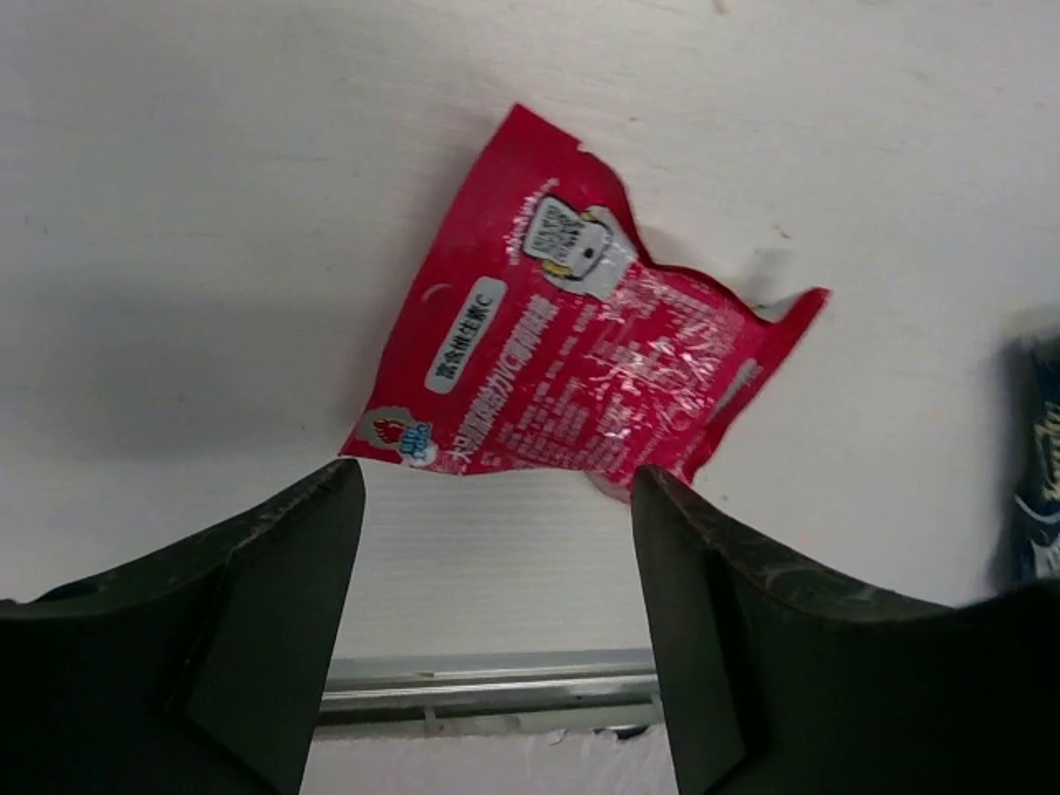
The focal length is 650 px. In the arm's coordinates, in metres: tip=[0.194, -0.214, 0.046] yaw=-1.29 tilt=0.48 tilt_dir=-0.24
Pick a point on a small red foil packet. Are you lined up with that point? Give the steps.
Small red foil packet: pixel (547, 346)
Spot straight below the gripper: (477, 434)
Gap right in the picture ≈ 0.017 m
Gap up in the picture ≈ 0.024 m
Picture right, in the arm's axes = (cos(yaw), sin(yaw)) = (cos(-1.29), sin(-1.29)) = (0.277, -0.961)
Picture up, in the arm's axes = (-sin(yaw), cos(yaw)) = (0.961, 0.277)
Move = gap right · picture right + gap up · picture up = 0.017 · (0.277, -0.961) + 0.024 · (0.961, 0.277) = (0.028, -0.010) m
Target = tip + move = (0.194, -0.214) + (0.028, -0.010) = (0.222, -0.224) m
Distance to move = √(0.028² + (-0.010)²) = 0.030 m
Lined up (within 0.02 m)? 0.030 ≥ 0.02, so no
